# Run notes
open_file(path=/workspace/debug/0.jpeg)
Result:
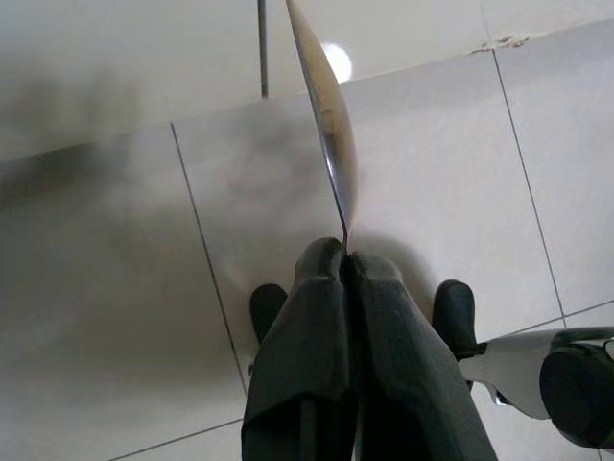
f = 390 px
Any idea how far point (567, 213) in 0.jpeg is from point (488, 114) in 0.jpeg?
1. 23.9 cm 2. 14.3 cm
1
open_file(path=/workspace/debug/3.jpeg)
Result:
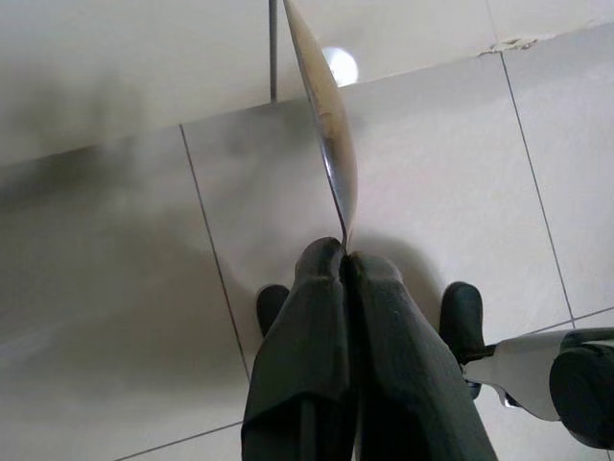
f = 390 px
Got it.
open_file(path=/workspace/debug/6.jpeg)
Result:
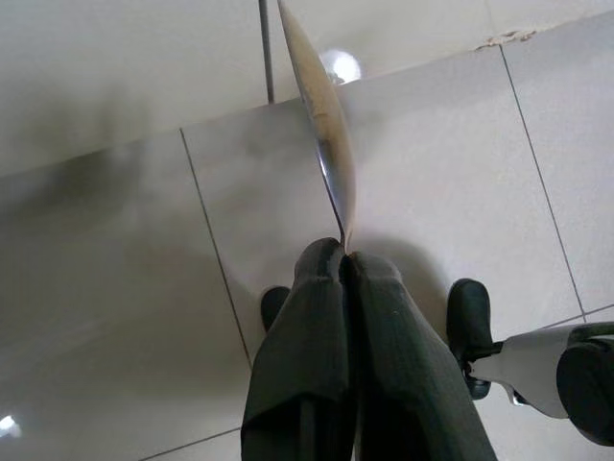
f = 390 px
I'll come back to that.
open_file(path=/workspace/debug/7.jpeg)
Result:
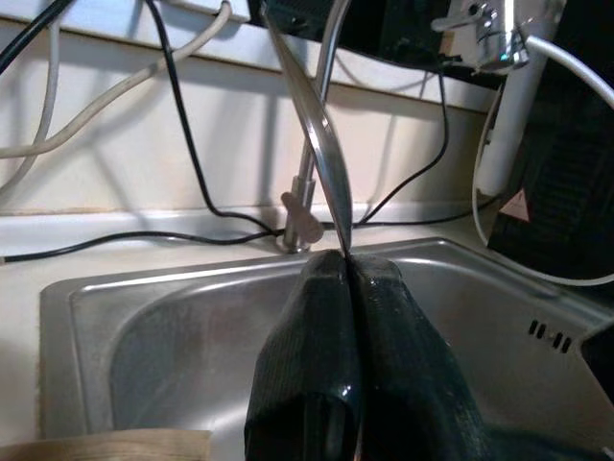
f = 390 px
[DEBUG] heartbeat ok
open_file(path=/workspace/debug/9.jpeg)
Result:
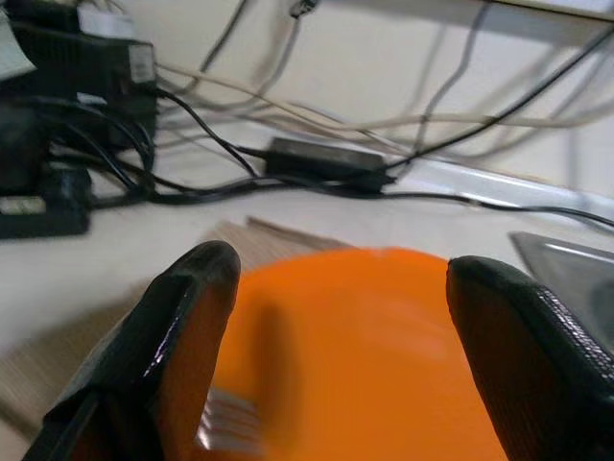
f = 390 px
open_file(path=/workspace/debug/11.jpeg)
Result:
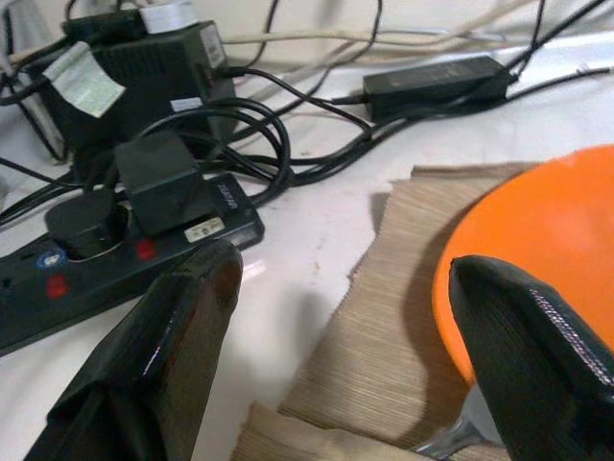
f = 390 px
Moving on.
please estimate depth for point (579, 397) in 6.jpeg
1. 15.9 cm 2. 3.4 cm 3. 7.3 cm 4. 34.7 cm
4
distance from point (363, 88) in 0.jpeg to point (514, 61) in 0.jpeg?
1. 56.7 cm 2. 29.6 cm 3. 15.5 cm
2
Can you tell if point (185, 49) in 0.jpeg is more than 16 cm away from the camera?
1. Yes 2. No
1
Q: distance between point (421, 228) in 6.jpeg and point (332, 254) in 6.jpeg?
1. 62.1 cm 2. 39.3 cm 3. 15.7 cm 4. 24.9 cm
1
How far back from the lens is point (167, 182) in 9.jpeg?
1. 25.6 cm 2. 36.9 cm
2
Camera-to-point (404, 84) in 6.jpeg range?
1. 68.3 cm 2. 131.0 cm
1
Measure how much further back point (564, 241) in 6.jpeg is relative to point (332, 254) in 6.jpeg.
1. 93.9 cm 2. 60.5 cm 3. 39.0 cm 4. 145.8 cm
2
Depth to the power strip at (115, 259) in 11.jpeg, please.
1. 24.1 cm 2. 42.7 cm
1
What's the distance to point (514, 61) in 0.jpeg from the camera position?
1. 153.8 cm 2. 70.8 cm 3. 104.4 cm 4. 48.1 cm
2
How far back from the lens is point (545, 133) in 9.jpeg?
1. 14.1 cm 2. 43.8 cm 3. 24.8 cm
2
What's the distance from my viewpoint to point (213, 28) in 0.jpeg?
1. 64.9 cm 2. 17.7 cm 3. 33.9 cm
3
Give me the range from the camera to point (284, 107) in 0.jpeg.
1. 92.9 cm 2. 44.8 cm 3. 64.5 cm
3
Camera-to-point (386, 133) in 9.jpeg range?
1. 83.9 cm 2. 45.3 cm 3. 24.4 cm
2
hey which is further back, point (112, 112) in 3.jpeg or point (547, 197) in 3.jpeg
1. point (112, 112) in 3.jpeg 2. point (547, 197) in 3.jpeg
2
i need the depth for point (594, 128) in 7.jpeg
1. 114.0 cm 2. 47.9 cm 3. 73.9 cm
2
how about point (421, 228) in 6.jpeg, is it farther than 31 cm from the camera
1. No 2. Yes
2
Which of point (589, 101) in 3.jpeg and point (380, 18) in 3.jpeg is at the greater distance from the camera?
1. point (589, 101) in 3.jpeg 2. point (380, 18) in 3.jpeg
1
